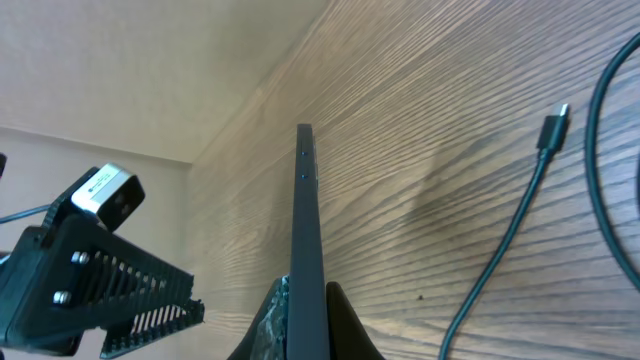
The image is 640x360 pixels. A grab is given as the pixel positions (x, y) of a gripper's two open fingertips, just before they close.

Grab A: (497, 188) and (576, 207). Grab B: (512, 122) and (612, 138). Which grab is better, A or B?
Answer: B

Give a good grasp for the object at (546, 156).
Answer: [[512, 141], [595, 153]]

